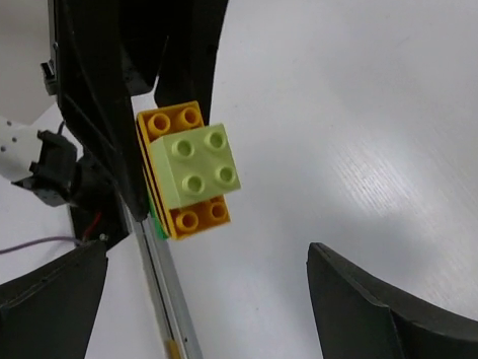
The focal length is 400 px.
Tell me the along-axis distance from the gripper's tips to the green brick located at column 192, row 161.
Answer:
The axial distance from the jaws to the green brick located at column 192, row 161 is 4 cm.
